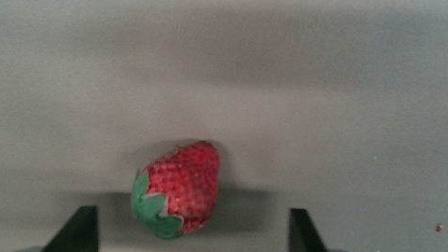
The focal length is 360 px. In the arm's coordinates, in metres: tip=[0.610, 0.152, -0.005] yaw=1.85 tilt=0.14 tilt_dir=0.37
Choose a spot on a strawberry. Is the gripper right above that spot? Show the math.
Strawberry: at (175, 189)
Spot straight below the gripper: (197, 217)
Offset right in the picture ≈ -0.006 m
Offset up in the picture ≈ 0.030 m
Picture right, in the arm's axes = (cos(yaw), sin(yaw)) = (cos(1.85), sin(1.85)) = (-0.276, 0.961)
Picture up, in the arm's axes = (-sin(yaw), cos(yaw)) = (-0.961, -0.276)
Move = offset right × picture right + offset up × picture up = -0.006 × (-0.276, 0.961) + 0.030 × (-0.961, -0.276) = (-0.027, -0.014) m
Target = tip + move = (0.610, 0.152) + (-0.027, -0.014) = (0.583, 0.138) m
Length of the move = √((-0.027)² + (-0.014)²) = 0.030 m
Lined up (within 0.02 m)? 0.030 ≥ 0.02, so no
